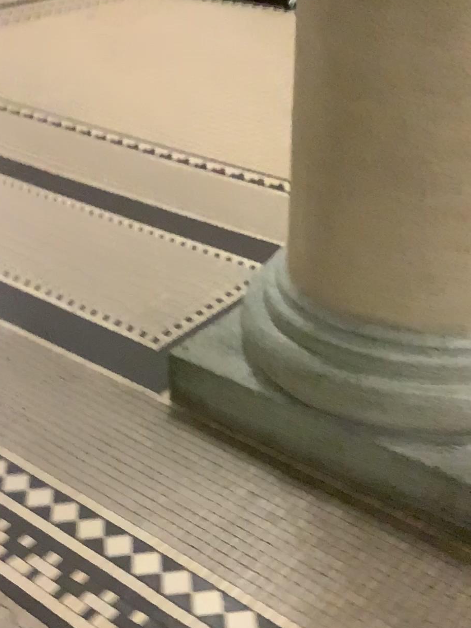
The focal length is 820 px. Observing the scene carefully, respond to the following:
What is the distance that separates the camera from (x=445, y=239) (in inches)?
49.9

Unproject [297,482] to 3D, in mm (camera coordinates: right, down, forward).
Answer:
(111, 297, 1435)

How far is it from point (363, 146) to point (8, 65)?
10.5 ft

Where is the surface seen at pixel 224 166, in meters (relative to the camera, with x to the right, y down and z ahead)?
(-0.04, -0.50, 2.81)

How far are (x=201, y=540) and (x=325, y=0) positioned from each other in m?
0.84

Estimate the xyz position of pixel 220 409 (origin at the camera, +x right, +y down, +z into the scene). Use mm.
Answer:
(-27, 181, 1557)

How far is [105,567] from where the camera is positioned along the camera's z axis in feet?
4.12

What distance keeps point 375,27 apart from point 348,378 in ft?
1.80

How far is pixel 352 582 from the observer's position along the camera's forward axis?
123cm

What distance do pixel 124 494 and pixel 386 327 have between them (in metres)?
0.53

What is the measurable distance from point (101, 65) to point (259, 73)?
776mm

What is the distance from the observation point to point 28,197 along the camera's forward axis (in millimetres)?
2607

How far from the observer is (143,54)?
424 cm

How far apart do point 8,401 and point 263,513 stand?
0.59m

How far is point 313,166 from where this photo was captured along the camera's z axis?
136 centimetres

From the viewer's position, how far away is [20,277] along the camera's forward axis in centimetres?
211

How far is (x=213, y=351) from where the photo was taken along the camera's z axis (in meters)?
1.60

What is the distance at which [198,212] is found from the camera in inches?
97.2
